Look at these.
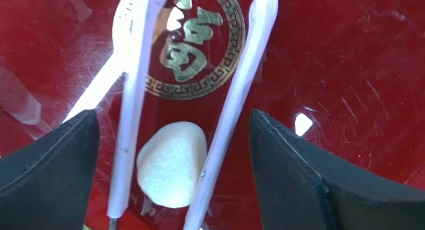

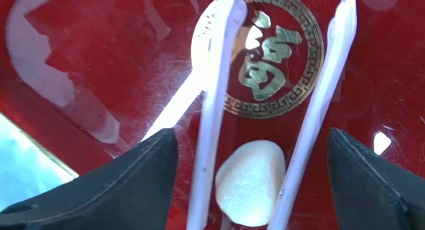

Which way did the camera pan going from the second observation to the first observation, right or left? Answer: right
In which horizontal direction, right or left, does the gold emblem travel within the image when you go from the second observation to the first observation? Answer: left
